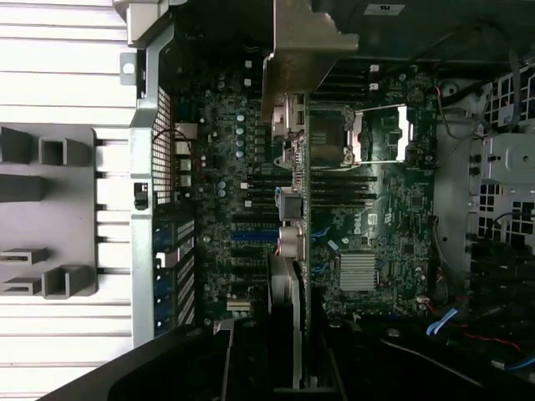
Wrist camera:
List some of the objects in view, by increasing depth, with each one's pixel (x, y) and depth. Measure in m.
blue cable: [434, 327]; 0.310 m
silver heat sink: [358, 271]; 0.394 m
green motherboard: [380, 205]; 0.395 m

